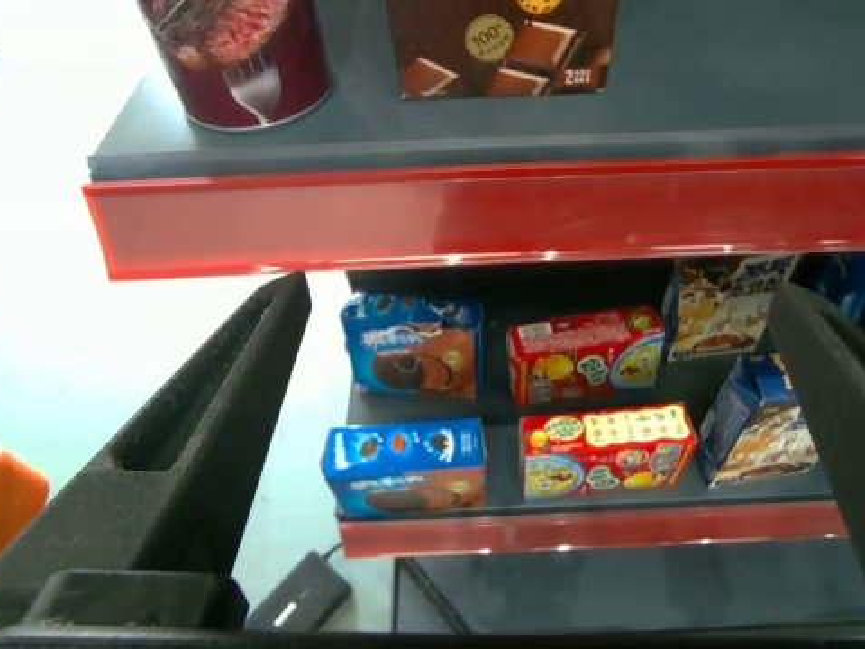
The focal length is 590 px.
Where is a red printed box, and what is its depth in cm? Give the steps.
Location: (586, 354)
Edge pixels: (510, 366), (662, 344)
Size in pixels = sqrt((662 - 510)**2 + (366 - 344)**2) = 154 px
True size ~ 15.2 cm
Distance = focal length * true size / size in pixels = 590 * 15.2 / 154 = 58.2 cm
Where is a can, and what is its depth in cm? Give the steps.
Location: (242, 45)
Edge pixels: (166, 64), (325, 64)
Size in pixels = 325 - 166 = 159 px
True size ~ 6.2 cm
Distance = focal length * true size / size in pixels = 590 * 6.2 / 159 = 23.0 cm
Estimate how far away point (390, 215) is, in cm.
24.5
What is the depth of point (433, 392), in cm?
62.9
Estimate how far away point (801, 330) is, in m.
0.116
